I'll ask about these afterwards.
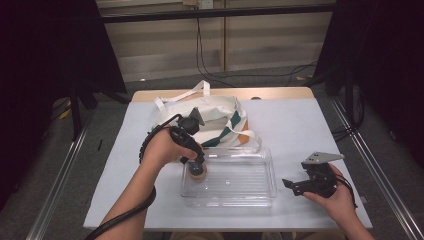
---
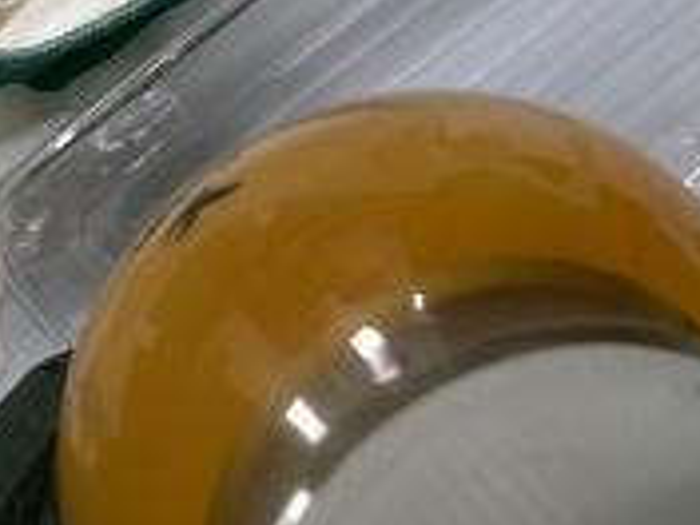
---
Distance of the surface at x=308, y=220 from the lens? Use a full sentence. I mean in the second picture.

Looking through the camera, the surface at x=308, y=220 is about 8 centimetres away.

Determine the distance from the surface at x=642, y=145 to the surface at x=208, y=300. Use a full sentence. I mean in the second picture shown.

The surface at x=642, y=145 and the surface at x=208, y=300 sit about 17 centimetres from each other.

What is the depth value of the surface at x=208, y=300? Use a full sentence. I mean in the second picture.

In camera coordinates, the surface at x=208, y=300 has a depth of 8 centimetres.

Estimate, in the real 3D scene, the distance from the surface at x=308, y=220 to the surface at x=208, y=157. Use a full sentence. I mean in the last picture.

A straight line from the surface at x=308, y=220 to the surface at x=208, y=157 would be 12 centimetres long.

